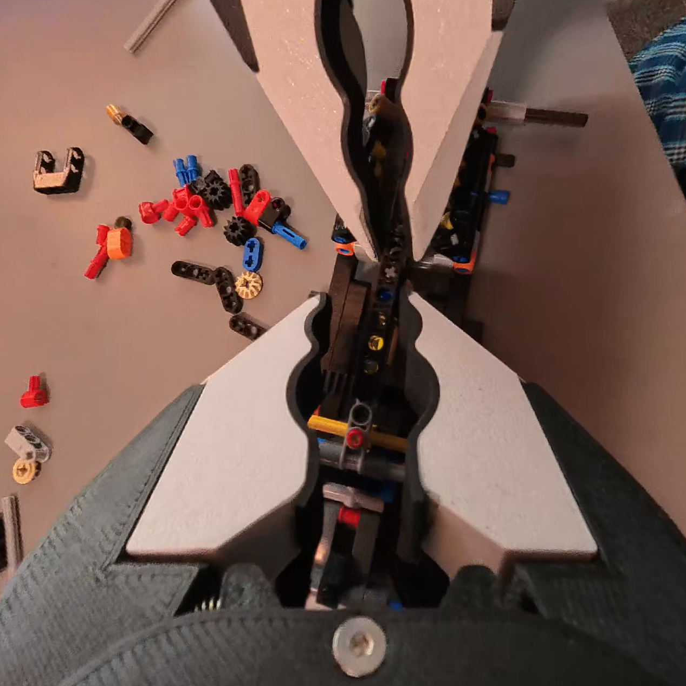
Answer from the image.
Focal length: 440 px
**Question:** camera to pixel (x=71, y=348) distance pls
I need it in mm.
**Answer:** I'd say 228 mm.

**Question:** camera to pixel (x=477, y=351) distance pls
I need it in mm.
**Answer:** I'd say 103 mm.

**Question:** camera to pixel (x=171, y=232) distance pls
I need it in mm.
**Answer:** I'd say 224 mm.

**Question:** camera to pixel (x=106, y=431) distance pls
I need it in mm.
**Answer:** I'd say 214 mm.

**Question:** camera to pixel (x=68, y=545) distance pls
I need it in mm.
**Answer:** I'd say 65 mm.

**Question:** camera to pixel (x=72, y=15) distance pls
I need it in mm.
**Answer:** I'd say 271 mm.

